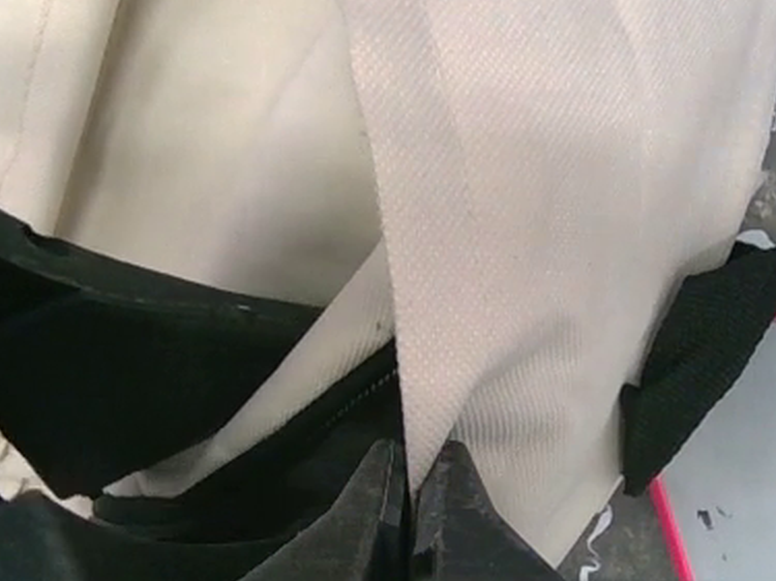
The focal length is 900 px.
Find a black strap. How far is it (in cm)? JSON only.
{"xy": [729, 302], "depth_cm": 18.2}
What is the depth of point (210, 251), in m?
0.246
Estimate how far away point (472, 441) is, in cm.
14.4
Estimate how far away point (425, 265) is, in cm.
13.1
